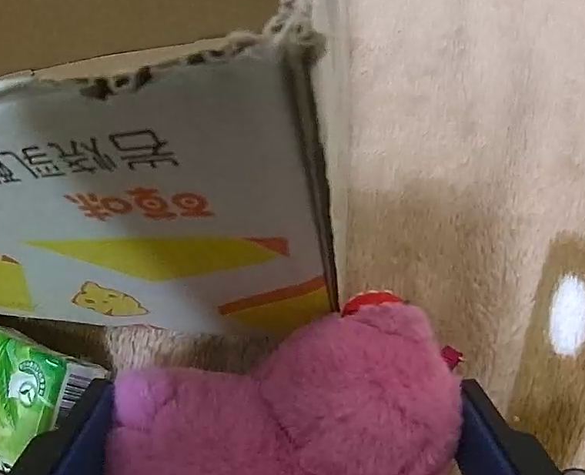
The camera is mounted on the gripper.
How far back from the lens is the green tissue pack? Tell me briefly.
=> About 124 mm from the camera.
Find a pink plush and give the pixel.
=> (288, 465)
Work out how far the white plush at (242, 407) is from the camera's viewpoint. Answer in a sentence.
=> This image doesn't seem to have a white plush in it.
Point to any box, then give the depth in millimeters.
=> (134, 211), 78 mm
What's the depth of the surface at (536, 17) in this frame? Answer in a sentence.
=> It's 203 mm away.
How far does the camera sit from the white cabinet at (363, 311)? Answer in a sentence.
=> I don't see any white cabinet in this image.
